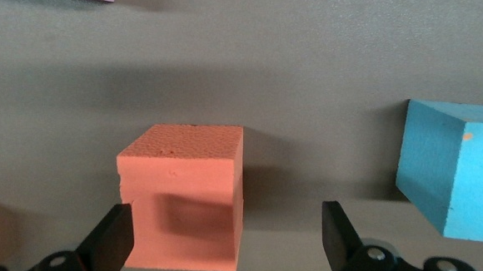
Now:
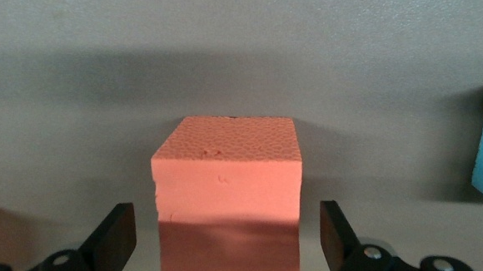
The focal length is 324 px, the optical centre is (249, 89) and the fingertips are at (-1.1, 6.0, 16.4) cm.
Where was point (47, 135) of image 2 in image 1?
[37, 139]
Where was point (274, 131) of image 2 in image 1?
[223, 137]
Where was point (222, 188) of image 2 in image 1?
[172, 180]
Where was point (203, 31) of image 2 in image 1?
[170, 53]
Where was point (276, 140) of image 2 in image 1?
[221, 143]
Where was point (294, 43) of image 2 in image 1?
[244, 64]
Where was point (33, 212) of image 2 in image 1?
[23, 205]
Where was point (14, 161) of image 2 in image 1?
[8, 161]
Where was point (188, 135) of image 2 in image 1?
[151, 139]
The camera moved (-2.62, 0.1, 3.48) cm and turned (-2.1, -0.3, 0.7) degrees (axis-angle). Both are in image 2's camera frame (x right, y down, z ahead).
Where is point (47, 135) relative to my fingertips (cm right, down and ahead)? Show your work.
In image 1: (37, 139)
Lens distortion: small
Corrected for the turn = (37, 139) rotated by (2.1, 0.3, -0.7) degrees = (41, 129)
Disparity in x = 41 - 47 = -6 px, too small to triangulate
Depth by eye ≈ 18.9 cm
Right of the camera ≈ -12.0 cm
Down from the camera ≈ 2.8 cm
Offset = (right, down, depth) - fingertips = (-12.0, 2.8, 18.9) - (-1.1, 6.0, 16.4) = (-10.9, -3.2, 2.5) cm
Between the fingers? no
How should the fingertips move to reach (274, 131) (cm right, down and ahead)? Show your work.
In image 1: (223, 137)
Lens distortion: small
Corrected for the turn = (223, 137) rotated by (2.1, 0.3, -0.7) degrees = (225, 125)
Disparity in x = 225 - 274 = -49 px
Pixels from centre = 225 - 249 = -24 px
Depth = (focal length × move right - pixels from centre × move ahead) / disparity = (324 × (-2.62) - (-24) × 3.48) / (-49) = (-848.88 - (-83.52)) / (-49) = -765.36 / (-49) = 15.6 cm
Right of the camera = (x - centre x) × depth / focal length = (274 - 249) × 15.6 / 324 = 1.2 cm
Down from the camera = (y - centre y) × depth / focal length = (131 - 89) × 15.6 / 324 = 2.0 cm
Offset = (right, down, depth) - fingertips = (1.2, 2.0, 15.6) - (-1.1, 6.0, 16.4) = (2.3, -4.0, -0.8) cm
Between the fingers? no
